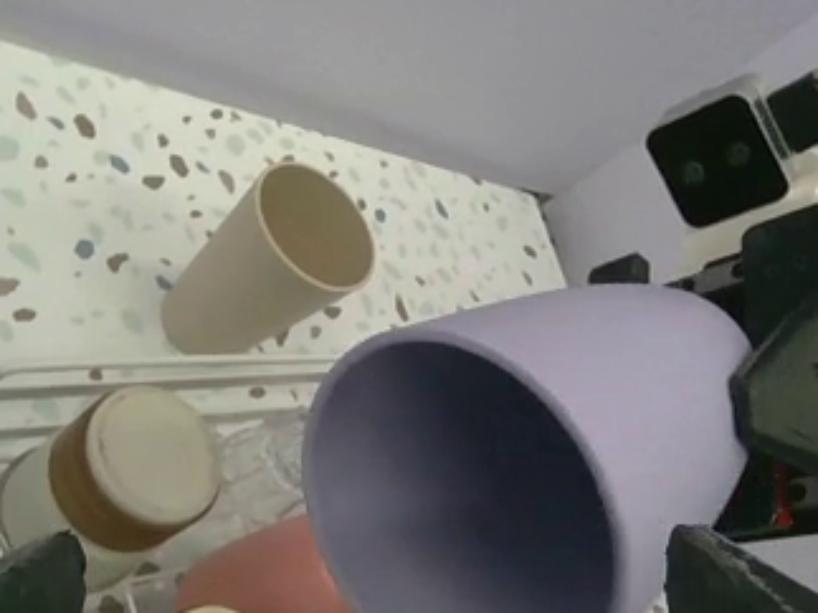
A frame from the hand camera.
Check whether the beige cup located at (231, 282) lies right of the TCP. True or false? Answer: False.
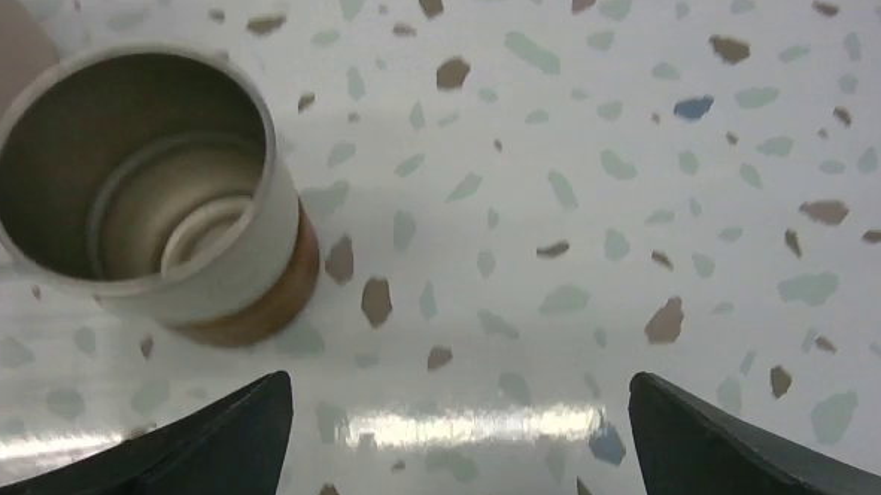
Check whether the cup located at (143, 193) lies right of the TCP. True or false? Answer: False.
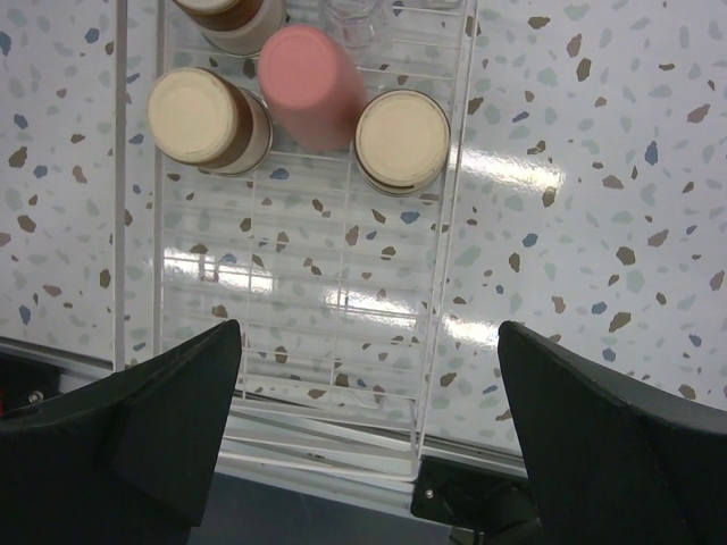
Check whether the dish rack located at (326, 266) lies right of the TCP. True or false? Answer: False.
